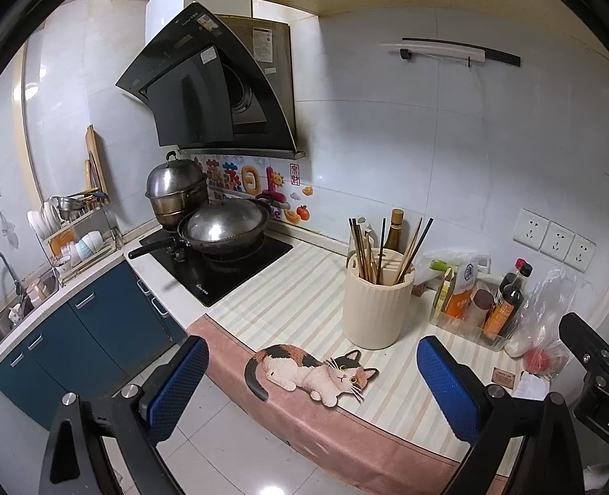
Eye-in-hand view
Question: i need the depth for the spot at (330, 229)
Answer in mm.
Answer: Roughly 906 millimeters from the viewpoint.

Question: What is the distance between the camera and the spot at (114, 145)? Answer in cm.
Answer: I'd estimate 89.0 centimeters.

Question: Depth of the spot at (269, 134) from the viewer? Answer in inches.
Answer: Estimated at 29.1 inches.

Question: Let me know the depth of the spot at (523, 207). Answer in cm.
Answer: Estimated at 44.6 centimeters.

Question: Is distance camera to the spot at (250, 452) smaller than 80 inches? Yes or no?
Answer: yes

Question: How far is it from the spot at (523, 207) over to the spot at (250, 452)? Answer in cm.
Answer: Approximately 142.3 centimeters.

